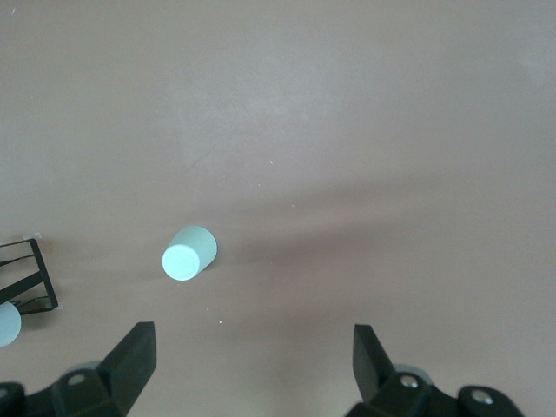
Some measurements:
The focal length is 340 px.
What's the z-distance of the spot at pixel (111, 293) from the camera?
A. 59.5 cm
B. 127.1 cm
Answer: A
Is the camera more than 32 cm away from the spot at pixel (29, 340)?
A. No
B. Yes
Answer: B
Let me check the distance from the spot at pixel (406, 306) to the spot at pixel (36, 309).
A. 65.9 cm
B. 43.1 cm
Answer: A
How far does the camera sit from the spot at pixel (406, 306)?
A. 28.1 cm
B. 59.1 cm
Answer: B
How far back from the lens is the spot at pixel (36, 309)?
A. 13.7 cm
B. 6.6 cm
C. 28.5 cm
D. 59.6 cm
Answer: D
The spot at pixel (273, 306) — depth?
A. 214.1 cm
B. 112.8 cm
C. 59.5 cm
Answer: C
